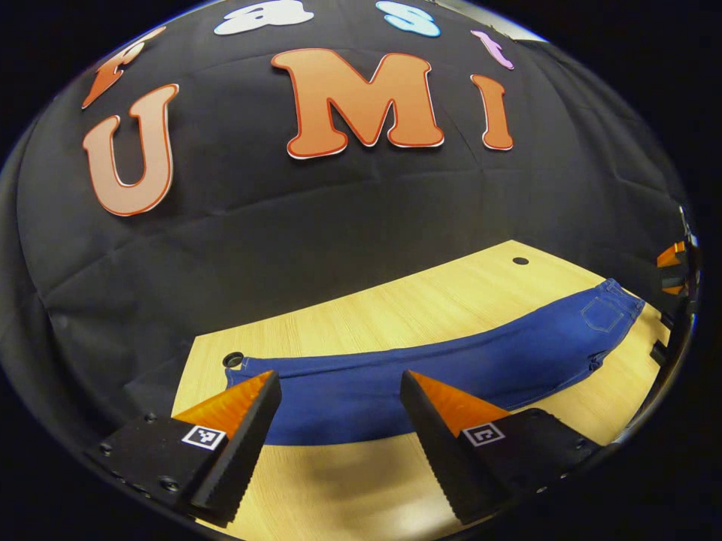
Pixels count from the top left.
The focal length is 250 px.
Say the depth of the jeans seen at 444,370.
Approximately 350mm
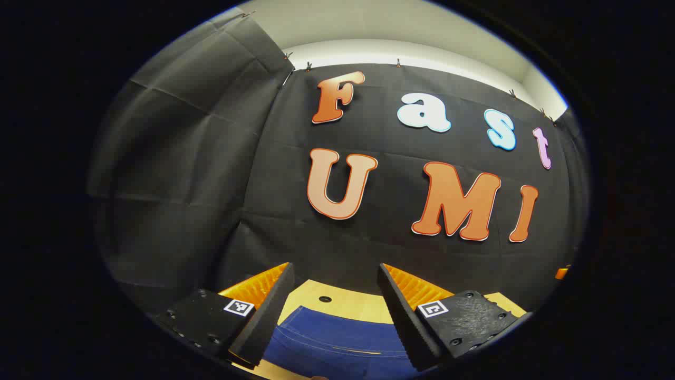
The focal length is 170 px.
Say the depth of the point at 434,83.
Approximately 472mm
